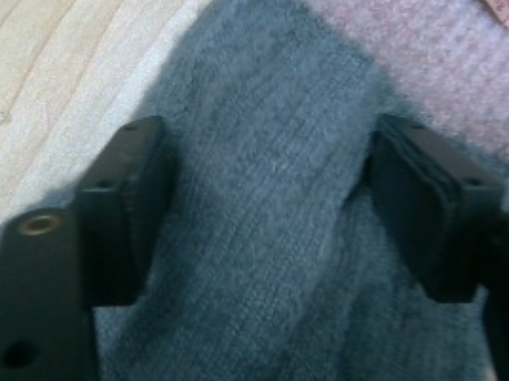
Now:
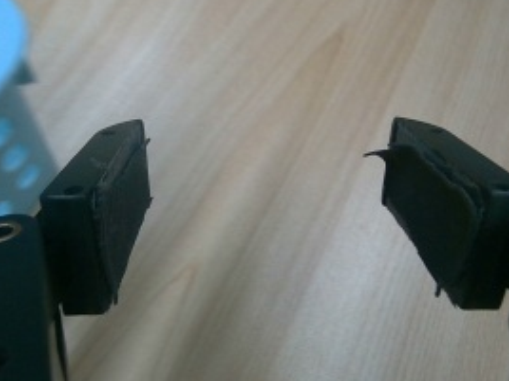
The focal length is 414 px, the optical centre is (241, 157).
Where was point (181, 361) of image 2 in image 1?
out of view
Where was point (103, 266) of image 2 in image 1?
on the gripper
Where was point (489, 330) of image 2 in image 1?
out of view
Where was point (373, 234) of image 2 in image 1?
out of view
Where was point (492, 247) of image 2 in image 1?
on the gripper
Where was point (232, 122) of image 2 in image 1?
out of view
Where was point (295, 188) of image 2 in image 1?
out of view
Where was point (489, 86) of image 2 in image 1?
out of view
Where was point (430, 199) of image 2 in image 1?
on the gripper
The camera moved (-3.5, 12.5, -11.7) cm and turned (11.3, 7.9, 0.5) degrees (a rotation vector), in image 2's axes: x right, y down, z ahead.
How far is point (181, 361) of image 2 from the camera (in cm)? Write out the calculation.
In image 1: out of view, so can't triangulate
Depth by eye ~ 14.2 cm
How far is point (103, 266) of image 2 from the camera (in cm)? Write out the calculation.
In image 1: it moves with the camera, so can't triangulate
Depth by eye ~ 7.5 cm
